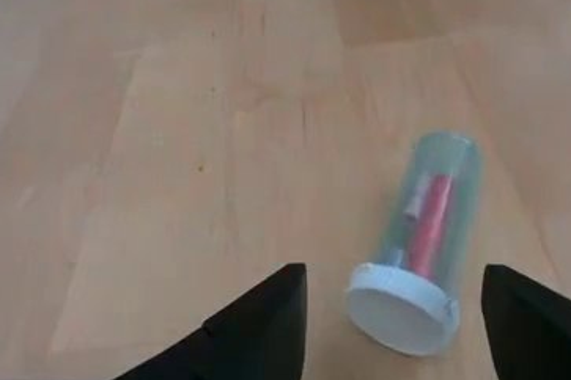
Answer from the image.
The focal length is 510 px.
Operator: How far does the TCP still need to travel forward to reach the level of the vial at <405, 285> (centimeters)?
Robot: about 0.6 centimeters
